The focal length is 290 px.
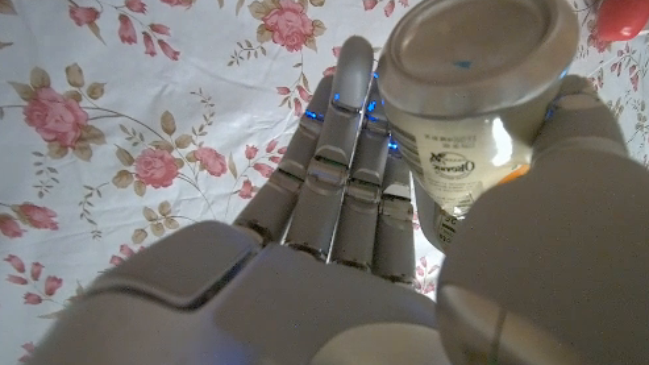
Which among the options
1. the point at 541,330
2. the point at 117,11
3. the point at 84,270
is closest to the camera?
the point at 541,330

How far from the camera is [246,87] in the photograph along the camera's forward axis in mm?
414

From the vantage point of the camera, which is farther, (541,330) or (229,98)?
(229,98)

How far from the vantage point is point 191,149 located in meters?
0.421

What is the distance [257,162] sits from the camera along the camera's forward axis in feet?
1.446

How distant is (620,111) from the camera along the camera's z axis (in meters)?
0.564

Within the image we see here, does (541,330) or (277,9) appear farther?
(277,9)

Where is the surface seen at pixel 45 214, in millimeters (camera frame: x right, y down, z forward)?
(-335, 38, 411)

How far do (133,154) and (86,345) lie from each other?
0.412 m

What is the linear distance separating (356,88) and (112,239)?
0.439 m

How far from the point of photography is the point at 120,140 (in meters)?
0.404

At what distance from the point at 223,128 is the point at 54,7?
189mm

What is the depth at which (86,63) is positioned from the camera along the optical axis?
1.248ft

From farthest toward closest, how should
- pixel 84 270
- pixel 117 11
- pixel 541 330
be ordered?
pixel 84 270
pixel 117 11
pixel 541 330

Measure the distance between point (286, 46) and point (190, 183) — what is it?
0.215m

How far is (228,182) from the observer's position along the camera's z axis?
17.35 inches

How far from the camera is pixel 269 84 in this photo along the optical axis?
1.372ft

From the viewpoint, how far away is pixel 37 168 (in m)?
0.398

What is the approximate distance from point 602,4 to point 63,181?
0.853 metres

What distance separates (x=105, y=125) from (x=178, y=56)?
116 mm

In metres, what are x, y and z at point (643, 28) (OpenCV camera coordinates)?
(0.547, -0.246, 0.442)

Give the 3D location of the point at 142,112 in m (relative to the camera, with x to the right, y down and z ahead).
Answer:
(-0.218, -0.078, 0.401)

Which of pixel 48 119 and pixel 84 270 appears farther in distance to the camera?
pixel 84 270
